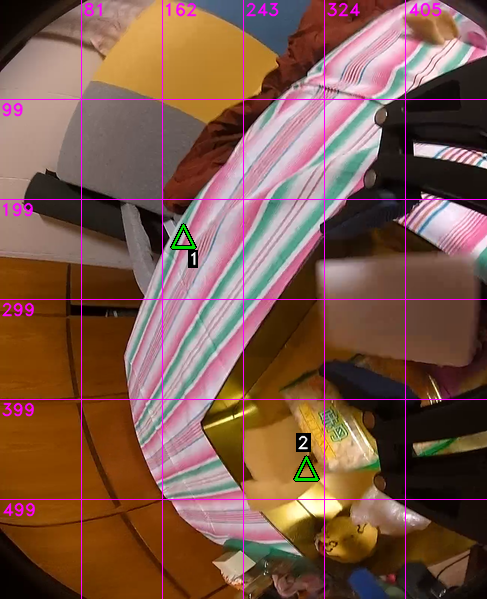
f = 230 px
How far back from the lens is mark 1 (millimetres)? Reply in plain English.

I'd say 332 millimeters.

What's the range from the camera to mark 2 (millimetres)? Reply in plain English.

Somewhere near 169 millimeters.

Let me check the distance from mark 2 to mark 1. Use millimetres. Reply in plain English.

Close to 343 millimeters.

